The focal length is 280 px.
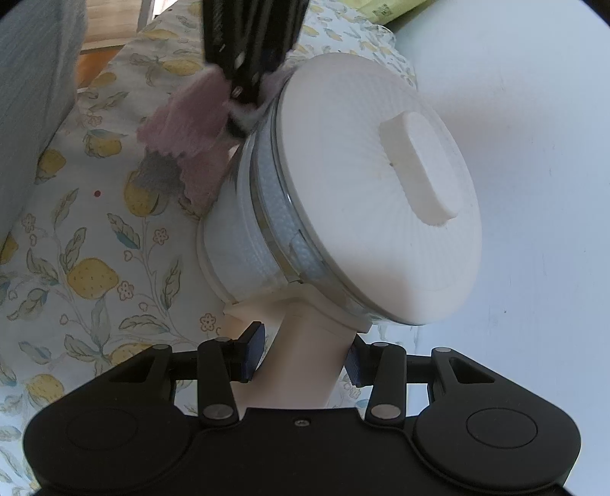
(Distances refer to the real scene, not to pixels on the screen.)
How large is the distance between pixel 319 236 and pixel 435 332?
1.188 ft

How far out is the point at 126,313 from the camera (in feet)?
0.616

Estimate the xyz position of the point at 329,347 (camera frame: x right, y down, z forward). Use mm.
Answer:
(11, 34, 111)

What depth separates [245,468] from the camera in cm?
4.1

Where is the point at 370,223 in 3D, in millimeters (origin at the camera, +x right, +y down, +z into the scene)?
(24, -14, 97)

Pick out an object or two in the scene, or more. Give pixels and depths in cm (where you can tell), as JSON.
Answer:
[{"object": "counter", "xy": [95, 237], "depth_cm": 18.0}, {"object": "handle", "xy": [301, 363]}, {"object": "container", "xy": [343, 214]}, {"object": "raised oblong knob", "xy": [419, 168]}, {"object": "white lid", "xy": [381, 198]}]

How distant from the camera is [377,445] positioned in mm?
48

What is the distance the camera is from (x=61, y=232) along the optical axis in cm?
16.4

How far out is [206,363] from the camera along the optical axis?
0.078 metres

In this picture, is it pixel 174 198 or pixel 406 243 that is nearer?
pixel 406 243

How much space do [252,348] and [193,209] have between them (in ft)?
0.535

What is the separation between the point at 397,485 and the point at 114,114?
30.1 cm

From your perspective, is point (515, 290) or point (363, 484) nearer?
point (363, 484)

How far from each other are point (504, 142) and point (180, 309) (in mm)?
518

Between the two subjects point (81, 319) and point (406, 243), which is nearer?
point (406, 243)

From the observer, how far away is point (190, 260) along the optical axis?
0.221m

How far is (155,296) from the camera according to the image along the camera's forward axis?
0.203 meters

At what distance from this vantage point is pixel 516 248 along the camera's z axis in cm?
31.4
